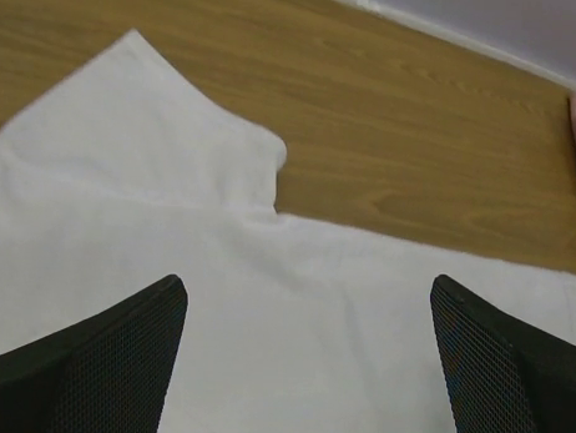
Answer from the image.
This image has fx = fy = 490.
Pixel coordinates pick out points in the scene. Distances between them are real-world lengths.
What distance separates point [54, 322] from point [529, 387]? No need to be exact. 27 centimetres
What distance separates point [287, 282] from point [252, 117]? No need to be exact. 14 centimetres
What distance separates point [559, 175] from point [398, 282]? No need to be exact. 29 centimetres
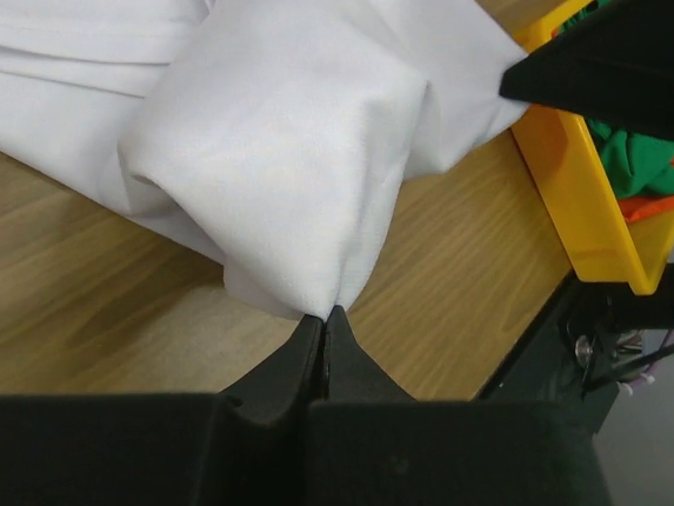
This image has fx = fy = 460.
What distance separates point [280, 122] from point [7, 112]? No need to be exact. 12 centimetres
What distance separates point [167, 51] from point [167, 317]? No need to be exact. 12 centimetres
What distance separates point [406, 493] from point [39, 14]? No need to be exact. 24 centimetres
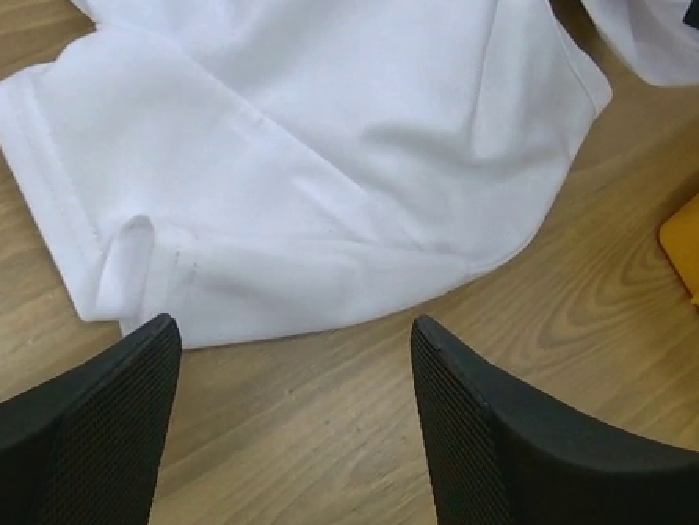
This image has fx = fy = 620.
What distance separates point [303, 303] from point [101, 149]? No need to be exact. 9 centimetres
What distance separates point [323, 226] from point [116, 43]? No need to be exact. 10 centimetres
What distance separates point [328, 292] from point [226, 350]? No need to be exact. 5 centimetres
